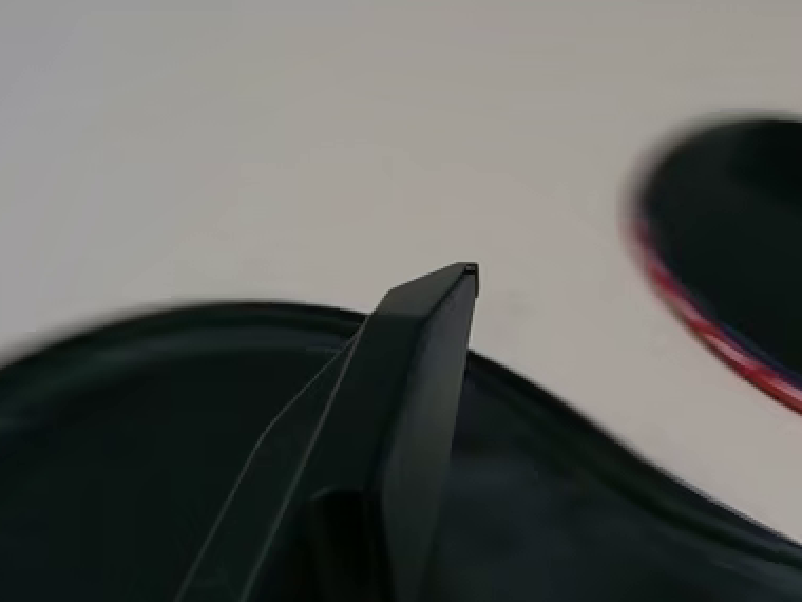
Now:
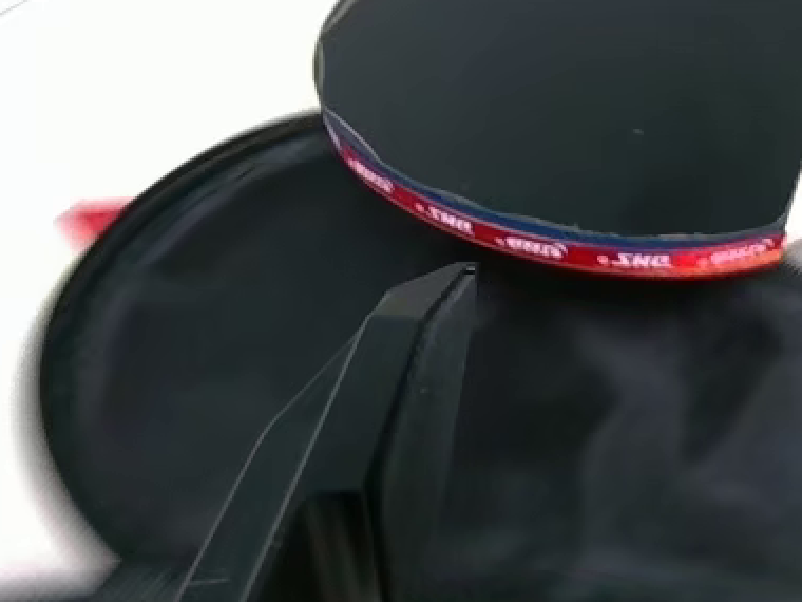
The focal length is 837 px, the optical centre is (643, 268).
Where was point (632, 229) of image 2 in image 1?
moved
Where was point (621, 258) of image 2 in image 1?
moved
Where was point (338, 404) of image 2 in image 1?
on the gripper
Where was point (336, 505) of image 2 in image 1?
on the gripper
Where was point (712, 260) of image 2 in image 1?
moved
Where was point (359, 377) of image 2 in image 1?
on the gripper
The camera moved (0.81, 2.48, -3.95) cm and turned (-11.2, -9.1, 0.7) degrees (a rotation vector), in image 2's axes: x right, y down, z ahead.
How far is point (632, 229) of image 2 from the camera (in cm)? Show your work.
In image 1: it moved, so can't triangulate
Depth by eye ~ 20.5 cm
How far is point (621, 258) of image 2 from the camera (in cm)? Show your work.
In image 1: it moved, so can't triangulate
Depth by eye ~ 20.5 cm
